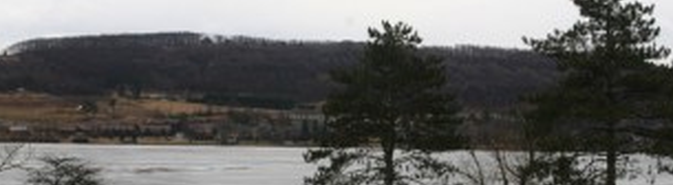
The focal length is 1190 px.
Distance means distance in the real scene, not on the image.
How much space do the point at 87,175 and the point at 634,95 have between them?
3046 cm

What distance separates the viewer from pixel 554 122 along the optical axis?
39.2m

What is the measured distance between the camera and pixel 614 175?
4026cm

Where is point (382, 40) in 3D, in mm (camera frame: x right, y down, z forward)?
(1628, -1807, 41596)

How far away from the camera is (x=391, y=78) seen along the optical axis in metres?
41.3

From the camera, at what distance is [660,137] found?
39.1 metres

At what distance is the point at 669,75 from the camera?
127 feet

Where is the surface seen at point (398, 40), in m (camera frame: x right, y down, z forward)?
(2.18, -1.81, 41.73)

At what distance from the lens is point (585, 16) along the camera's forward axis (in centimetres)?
3934

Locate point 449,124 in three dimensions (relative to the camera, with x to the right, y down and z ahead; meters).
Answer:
(4.05, 1.15, 42.56)

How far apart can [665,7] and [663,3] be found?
0.17m

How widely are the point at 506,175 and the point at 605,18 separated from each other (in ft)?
35.7

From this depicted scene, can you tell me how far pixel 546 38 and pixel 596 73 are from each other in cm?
214

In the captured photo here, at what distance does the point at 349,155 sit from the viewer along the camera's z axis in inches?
1660

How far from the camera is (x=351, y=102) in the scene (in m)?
41.8

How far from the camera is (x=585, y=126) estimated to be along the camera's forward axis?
1563 inches

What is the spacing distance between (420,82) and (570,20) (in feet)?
18.3
